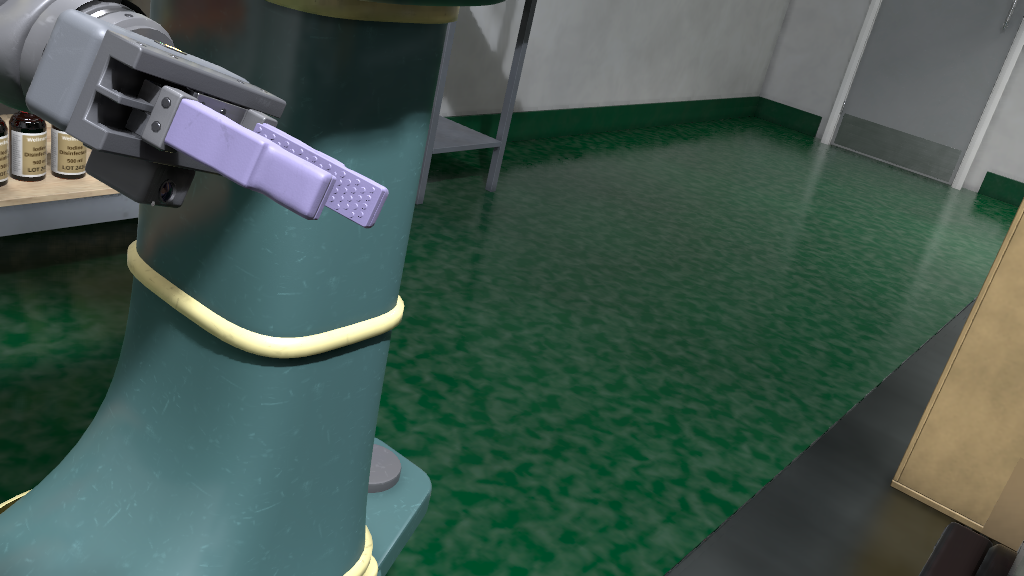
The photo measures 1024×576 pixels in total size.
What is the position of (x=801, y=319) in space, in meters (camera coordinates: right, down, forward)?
(0.930, 0.101, 2.901)

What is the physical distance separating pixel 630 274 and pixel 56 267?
1.668 meters

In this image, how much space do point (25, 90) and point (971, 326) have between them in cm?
50.8

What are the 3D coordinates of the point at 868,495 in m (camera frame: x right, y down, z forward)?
(0.215, 0.125, 0.545)

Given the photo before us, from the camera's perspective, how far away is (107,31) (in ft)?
1.206

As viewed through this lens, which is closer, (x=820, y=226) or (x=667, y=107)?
(x=820, y=226)

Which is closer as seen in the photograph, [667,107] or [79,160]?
[79,160]

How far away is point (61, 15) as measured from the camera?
37.4cm

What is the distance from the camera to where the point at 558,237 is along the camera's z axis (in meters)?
3.113

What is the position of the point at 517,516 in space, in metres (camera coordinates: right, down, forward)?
(0.010, 0.423, 1.669)

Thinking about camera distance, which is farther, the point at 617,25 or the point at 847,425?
the point at 617,25

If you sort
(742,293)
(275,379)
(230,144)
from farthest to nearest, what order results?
(742,293), (275,379), (230,144)

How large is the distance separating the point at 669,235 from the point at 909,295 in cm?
91.8

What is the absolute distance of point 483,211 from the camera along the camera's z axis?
3.192m

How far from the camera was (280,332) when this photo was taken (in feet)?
2.826

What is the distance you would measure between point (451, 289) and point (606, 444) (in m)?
0.757

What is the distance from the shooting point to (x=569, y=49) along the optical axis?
4.242 metres

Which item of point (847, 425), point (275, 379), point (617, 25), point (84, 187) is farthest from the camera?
point (617, 25)

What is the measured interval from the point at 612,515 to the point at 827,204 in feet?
10.124

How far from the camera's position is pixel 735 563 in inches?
18.01

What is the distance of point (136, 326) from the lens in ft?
3.193

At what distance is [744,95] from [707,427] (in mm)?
4349

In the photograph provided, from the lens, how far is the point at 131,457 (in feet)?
3.176
